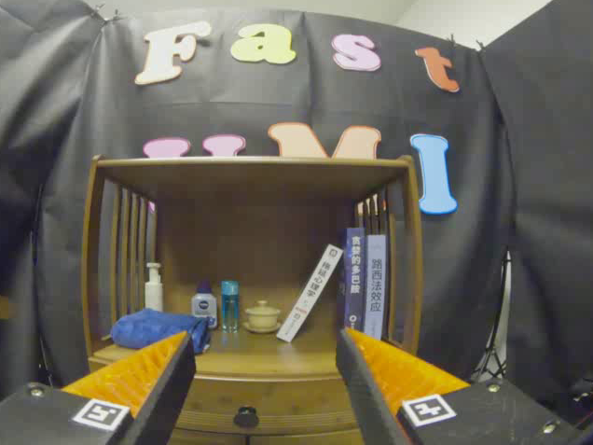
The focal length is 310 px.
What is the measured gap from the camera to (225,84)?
35.93 inches

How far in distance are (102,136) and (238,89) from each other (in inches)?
18.92

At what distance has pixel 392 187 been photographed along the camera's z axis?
595 millimetres

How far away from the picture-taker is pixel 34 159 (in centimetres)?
62.7

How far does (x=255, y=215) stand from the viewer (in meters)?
0.793

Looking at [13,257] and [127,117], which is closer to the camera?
[13,257]

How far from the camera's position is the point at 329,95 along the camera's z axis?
37.28 inches

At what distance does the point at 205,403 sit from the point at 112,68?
1.174m

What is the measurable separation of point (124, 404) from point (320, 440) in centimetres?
47.5

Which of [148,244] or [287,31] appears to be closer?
[148,244]

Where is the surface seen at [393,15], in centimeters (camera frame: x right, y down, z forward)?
(75.0, -169.4, 162.5)

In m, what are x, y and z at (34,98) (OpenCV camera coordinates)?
(-0.768, -0.428, 0.580)

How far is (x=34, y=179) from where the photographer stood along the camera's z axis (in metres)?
0.641

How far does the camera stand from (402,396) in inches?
3.30

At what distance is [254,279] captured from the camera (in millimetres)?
766

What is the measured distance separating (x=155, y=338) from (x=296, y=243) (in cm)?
44.9

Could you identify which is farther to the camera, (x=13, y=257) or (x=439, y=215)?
(x=439, y=215)

